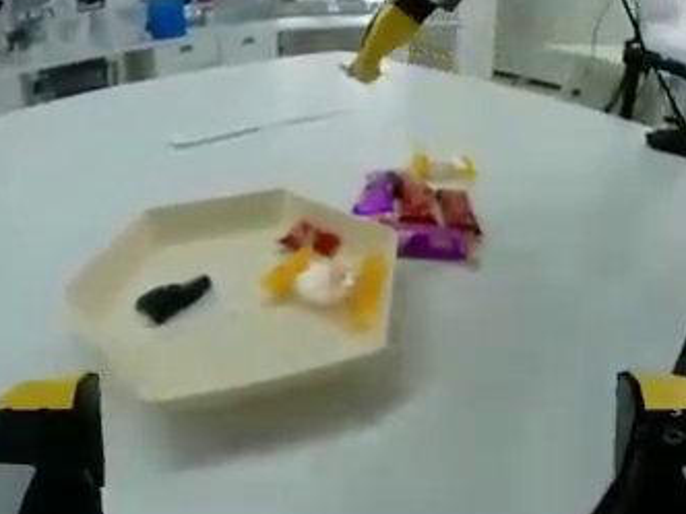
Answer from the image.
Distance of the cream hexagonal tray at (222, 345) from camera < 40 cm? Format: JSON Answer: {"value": true}
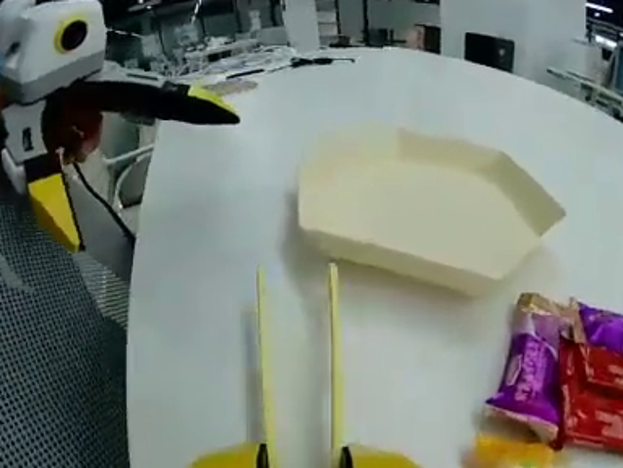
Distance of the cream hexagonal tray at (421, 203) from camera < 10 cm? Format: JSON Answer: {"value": false}
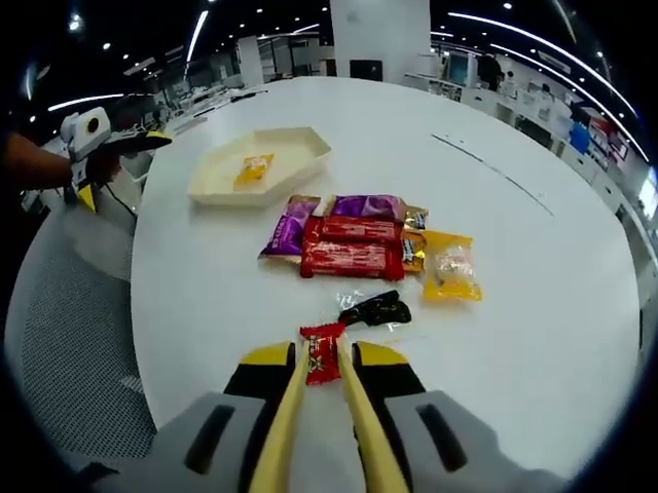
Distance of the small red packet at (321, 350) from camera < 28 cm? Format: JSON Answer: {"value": true}
